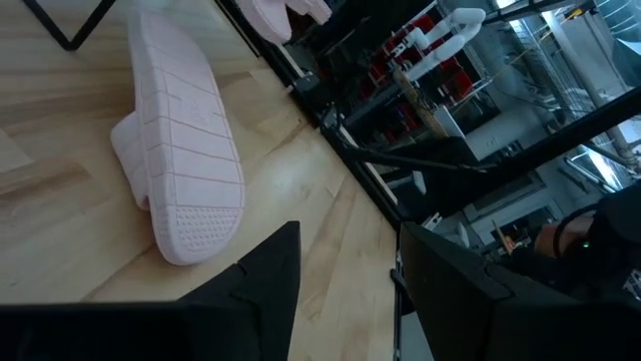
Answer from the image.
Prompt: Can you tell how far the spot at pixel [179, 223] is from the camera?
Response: 9.4 inches

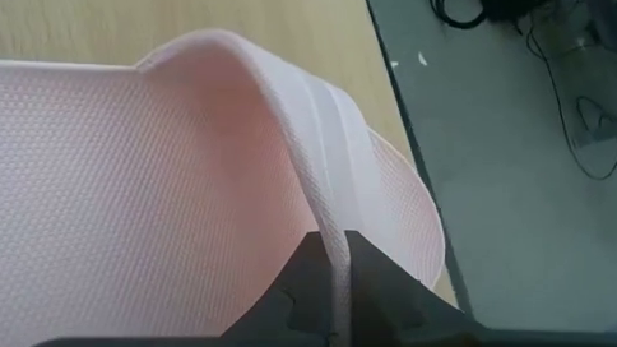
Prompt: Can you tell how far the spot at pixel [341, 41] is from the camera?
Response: 15.6 inches

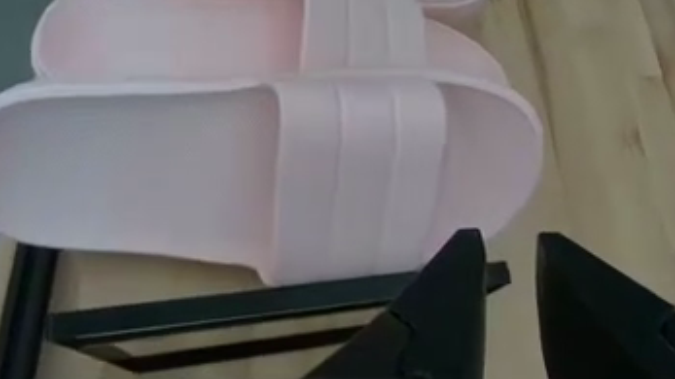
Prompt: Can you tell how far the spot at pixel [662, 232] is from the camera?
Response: 20.3 inches

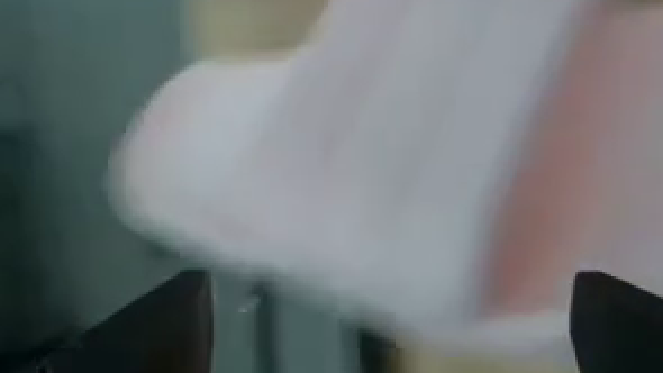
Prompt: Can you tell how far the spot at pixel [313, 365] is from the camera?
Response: 65.9 inches

